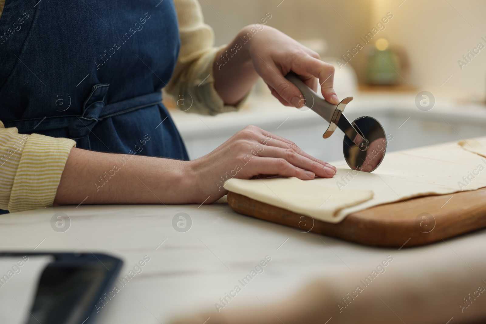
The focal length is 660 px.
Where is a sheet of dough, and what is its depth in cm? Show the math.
Position in the image: (299, 195)
Edge pixels: (224, 186), (369, 199)
Size in the image = √((369 - 224)² + (199 - 186)²) = 146 px
True size ≈ 16.2 cm
Depth = focal length × true size / size in the image = 660 × 16.2 / 146 = 73.2 cm
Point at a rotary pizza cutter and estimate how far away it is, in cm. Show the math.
Position in the image: (355, 131)
Edge pixels: (289, 73), (381, 161)
Size in the image = √((381 - 289)² + (161 - 73)²) = 127 px
True size ≈ 16.4 cm
Depth = focal length × true size / size in the image = 660 × 16.4 / 127 = 85.2 cm
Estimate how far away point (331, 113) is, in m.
0.854
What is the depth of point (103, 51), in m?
0.895
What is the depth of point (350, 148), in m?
0.866
